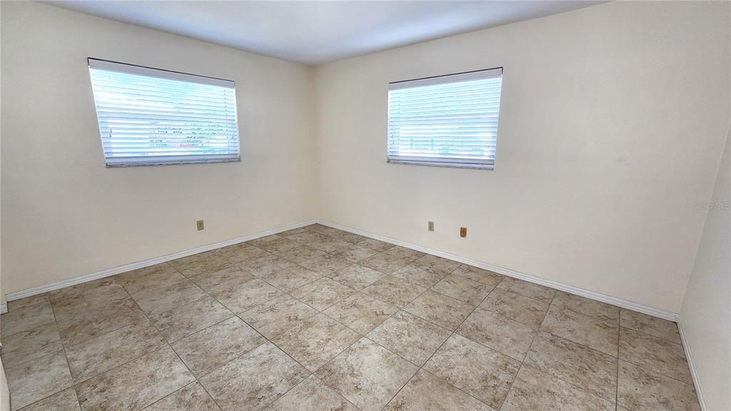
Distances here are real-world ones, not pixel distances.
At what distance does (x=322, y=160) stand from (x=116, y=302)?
2993 millimetres

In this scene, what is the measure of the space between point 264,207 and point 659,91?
4141 millimetres

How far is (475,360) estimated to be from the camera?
1.85 m

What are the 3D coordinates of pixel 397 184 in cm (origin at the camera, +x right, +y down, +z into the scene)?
(40, -27, 376)

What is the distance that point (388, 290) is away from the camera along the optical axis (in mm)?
2721

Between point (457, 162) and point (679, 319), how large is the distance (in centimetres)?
211

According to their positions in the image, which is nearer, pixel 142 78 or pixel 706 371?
pixel 706 371

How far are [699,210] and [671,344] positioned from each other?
95cm

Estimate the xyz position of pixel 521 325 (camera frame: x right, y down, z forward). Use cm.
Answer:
(115, 89, 220)

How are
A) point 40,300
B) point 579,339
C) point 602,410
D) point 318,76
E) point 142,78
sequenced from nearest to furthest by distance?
point 602,410 → point 579,339 → point 40,300 → point 142,78 → point 318,76

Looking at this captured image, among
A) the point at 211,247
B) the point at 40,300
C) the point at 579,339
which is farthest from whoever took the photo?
the point at 211,247

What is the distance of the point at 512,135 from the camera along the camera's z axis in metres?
2.79

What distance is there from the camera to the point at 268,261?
335cm

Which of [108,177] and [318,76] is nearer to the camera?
[108,177]

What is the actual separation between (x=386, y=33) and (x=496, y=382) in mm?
3034

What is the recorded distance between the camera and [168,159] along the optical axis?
3.18 meters

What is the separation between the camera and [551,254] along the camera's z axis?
2.74 m

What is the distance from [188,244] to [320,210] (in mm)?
1975

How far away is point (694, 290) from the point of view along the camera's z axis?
79.6 inches

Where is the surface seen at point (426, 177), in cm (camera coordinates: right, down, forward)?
(71, -33, 346)

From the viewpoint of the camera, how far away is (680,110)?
206 cm

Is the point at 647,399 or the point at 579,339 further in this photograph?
the point at 579,339

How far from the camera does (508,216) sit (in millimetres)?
2928
